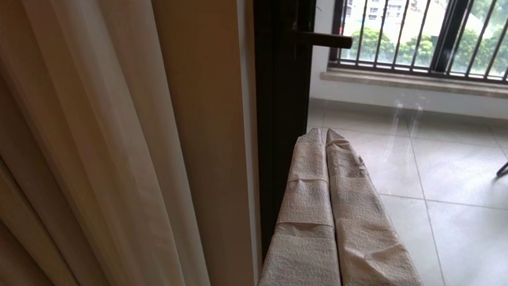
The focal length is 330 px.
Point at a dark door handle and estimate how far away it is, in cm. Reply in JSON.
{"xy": [334, 40], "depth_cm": 51.9}
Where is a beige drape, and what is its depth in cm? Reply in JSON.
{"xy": [87, 251], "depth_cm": 69.3}
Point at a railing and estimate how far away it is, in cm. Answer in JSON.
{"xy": [507, 28], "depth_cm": 185.0}
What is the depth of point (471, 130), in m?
2.017
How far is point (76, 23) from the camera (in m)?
0.396
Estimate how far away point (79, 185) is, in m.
0.562
